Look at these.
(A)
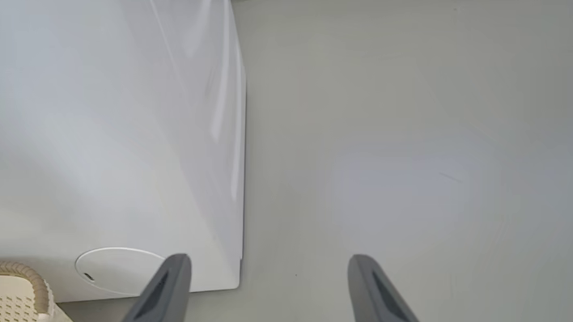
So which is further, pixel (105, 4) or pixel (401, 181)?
Pixel (401, 181) is deeper.
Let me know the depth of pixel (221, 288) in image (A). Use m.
Estimated at 0.420 metres.
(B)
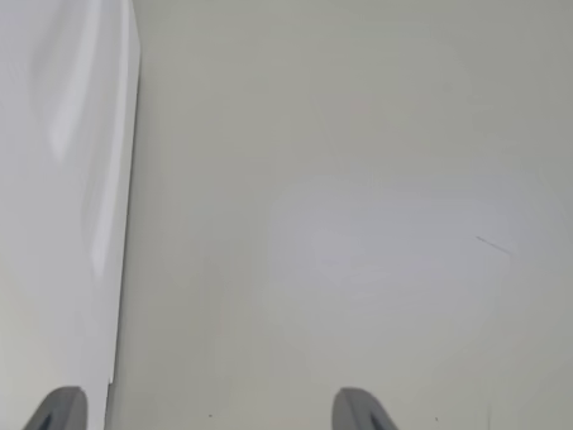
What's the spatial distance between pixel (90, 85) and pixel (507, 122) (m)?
I get 0.348 metres.
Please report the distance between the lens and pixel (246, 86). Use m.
I'd say 0.589 metres.
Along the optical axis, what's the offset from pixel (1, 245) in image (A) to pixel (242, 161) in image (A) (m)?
Pixel (242, 161) in image (A) sits 0.215 metres further back.
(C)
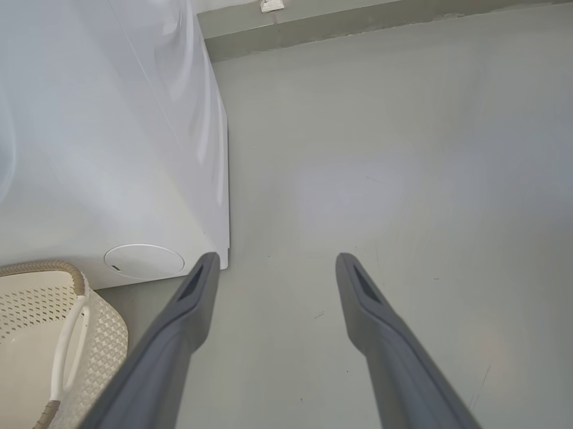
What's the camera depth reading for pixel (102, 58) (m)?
0.188 metres, roughly.
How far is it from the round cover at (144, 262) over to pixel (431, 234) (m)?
roughly 0.416 metres
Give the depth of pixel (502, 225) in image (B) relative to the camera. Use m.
It's about 0.471 metres away.
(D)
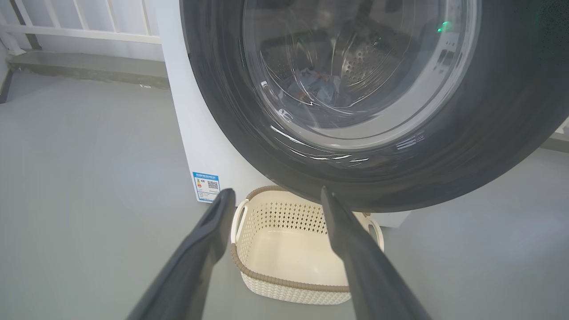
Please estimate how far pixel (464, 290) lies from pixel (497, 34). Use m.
I get 0.536 metres.
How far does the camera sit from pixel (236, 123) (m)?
Approximately 0.389 metres.
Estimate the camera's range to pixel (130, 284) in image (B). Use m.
About 0.432 metres from the camera.
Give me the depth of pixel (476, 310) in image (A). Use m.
Pixel (476, 310) in image (A) sits about 0.390 metres away.
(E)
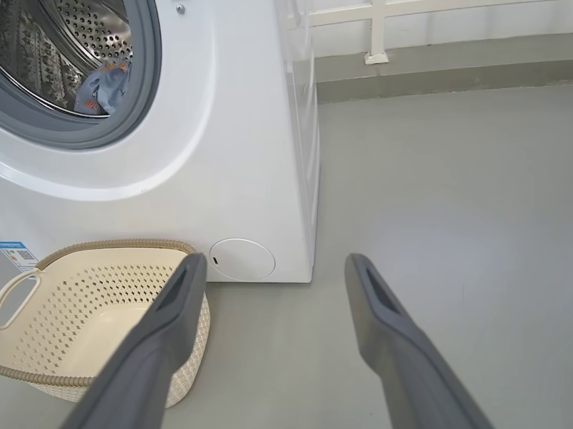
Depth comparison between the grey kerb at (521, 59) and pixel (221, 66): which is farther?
The grey kerb at (521, 59) is further away.
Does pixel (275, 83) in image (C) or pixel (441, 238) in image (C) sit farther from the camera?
Farther: pixel (275, 83) in image (C)
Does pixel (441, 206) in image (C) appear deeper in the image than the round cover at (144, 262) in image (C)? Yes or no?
yes
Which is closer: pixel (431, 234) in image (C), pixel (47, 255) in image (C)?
Pixel (47, 255) in image (C) is the nearer one.
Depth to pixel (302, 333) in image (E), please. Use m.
Depth: 0.513 metres.
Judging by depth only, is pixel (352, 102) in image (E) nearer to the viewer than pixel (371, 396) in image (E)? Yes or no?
no
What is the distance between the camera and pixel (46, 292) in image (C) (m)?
0.377 metres, roughly.
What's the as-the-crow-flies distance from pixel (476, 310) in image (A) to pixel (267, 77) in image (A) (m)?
Approximately 0.491 metres.
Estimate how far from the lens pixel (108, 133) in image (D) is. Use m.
That's 0.751 metres.
